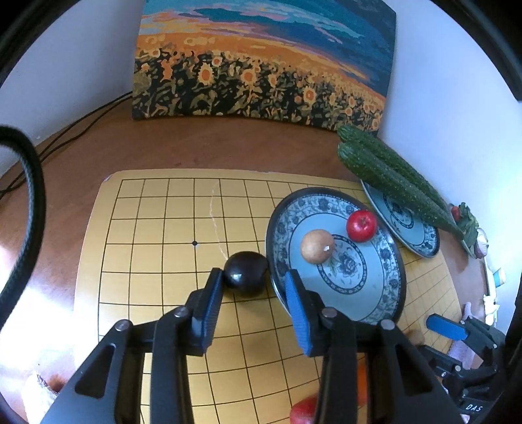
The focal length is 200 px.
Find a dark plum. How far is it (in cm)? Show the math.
Position in the image: (246, 273)
Edge pixels: (240, 293), (250, 251)
Size in pixels = √((250 - 240)² + (293 - 251)²) = 43 px
Real size ≈ 2.6 cm
Depth = focal length · real size / size in pixels = 200 · 2.6 / 43 = 12.1 cm
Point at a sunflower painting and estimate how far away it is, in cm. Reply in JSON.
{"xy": [261, 65], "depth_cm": 22.7}
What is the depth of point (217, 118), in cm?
25.9
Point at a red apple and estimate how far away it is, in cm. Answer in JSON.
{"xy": [361, 225], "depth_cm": 15.1}
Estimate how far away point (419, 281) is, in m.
0.173
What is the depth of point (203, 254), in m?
0.137
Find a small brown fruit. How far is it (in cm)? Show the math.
Position in the image: (317, 245)
Edge pixels: (305, 261), (328, 231)
Size in pixels = √((328 - 305)² + (261 - 231)²) = 38 px
Real size ≈ 2.7 cm
Depth = focal length · real size / size in pixels = 200 · 2.7 / 38 = 14.2 cm
